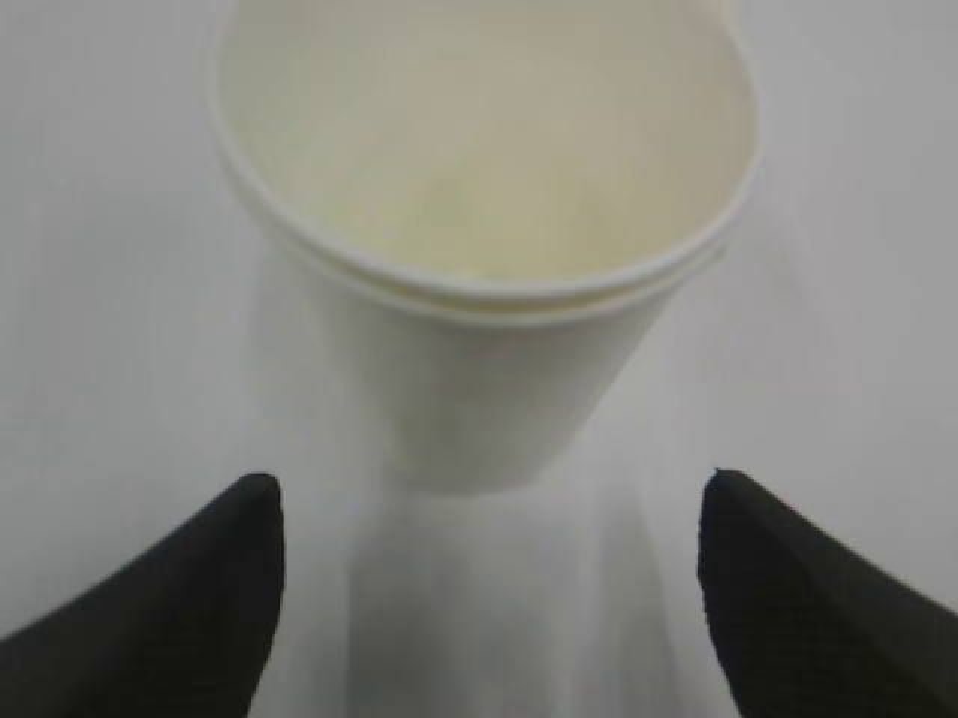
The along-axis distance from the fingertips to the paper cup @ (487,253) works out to 2.6 in.
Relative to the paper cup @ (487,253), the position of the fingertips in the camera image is lower.
